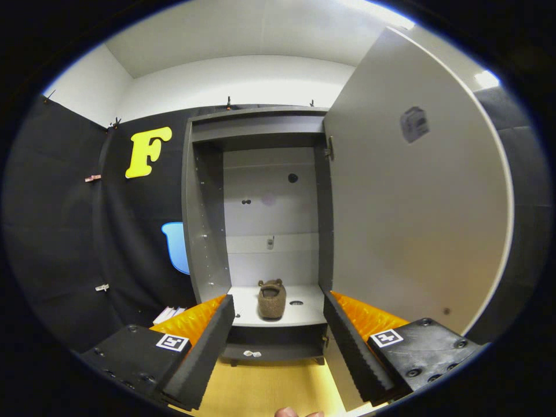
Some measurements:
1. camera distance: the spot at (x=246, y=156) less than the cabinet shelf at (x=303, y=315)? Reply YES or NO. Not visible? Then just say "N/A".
NO
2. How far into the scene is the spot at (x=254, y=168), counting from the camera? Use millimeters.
702
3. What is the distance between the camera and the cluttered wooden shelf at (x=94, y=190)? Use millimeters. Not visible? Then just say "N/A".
N/A
